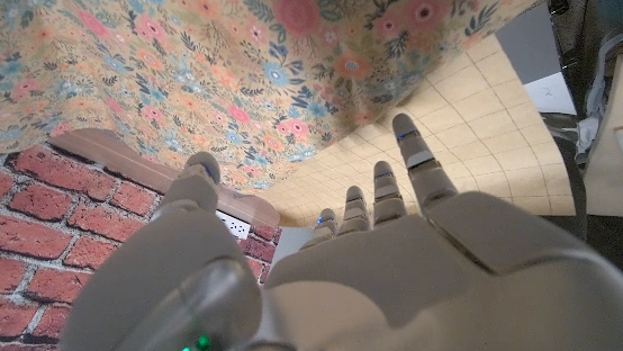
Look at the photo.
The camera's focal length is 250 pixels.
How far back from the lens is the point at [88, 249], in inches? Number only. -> 22.5
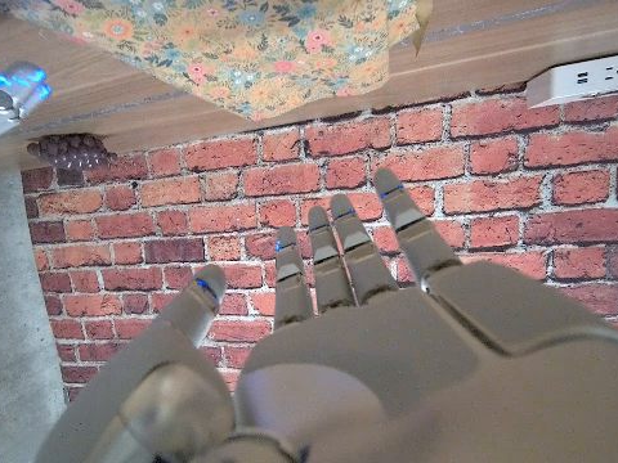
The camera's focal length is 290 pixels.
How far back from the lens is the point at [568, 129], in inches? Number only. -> 22.3
